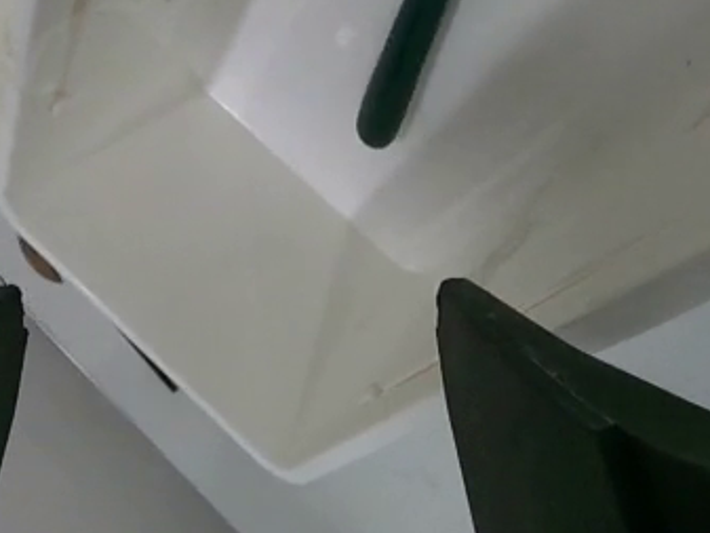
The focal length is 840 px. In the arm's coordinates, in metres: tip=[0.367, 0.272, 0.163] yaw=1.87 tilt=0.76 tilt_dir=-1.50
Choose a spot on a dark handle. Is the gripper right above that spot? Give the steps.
Dark handle: pixel (420, 15)
Where the gripper would land: (557, 32)
Offset right in the picture ≈ -0.037 m
Offset up in the picture ≈ -0.004 m
Picture right, in the arm's axes = (cos(yaw), sin(yaw)) = (cos(1.87), sin(1.87)) = (-0.295, 0.956)
Picture up, in the arm's axes = (-sin(yaw), cos(yaw)) = (-0.956, -0.295)
Move = offset right * picture right + offset up * picture up = -0.037 * (-0.295, 0.956) + (-0.004) * (-0.956, -0.295) = (0.015, -0.034) m
Goal = tip + move = (0.367, 0.272) + (0.015, -0.034) = (0.382, 0.238) m
Length of the move = sqrt(0.015^2 + (-0.034)^2) = 0.037 m
Lined up (within 0.02 m)? 0.037 >= 0.02, so no
